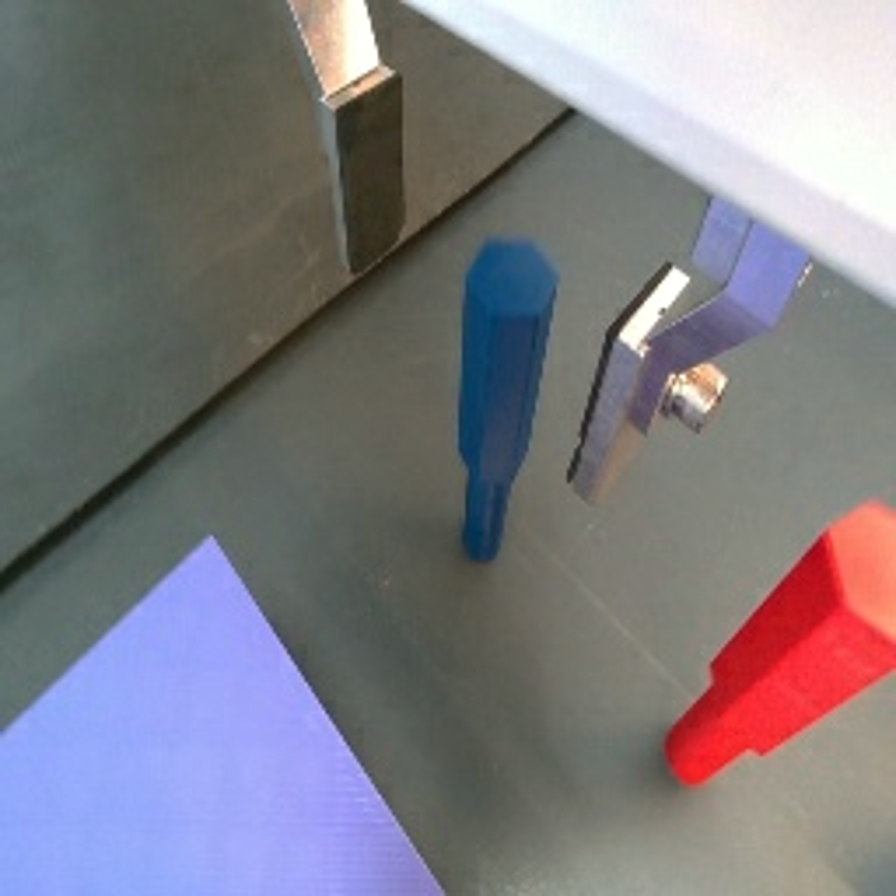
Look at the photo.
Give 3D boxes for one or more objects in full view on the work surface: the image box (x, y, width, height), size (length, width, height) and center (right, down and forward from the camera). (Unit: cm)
- blue plastic peg: [458, 242, 102, 318]; [2.1, 1.9, 10.0]; [1.4, -0.1, 17.3] cm

